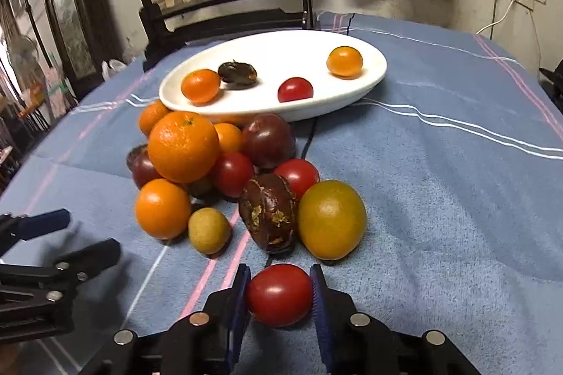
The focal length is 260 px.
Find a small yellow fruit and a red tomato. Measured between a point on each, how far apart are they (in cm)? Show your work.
Small yellow fruit: at (208, 229), depth: about 13.9 cm
Red tomato: at (279, 296), depth: about 10.1 cm
Gap in the image plane: about 4.7 cm
Depth gap = 13.9 - 10.1 = 3.8 cm
Straight-line distance = sqrt(gap in the image plane^2 + depth gap^2) = sqrt(4.7^2 + 3.8^2) = 6.0 cm
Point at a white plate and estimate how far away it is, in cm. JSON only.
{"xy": [279, 55], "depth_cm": 31.9}
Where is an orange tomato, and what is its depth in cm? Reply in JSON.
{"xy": [199, 87], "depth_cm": 23.2}
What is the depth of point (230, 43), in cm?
32.5
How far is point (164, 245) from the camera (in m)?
0.16
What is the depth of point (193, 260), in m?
0.15
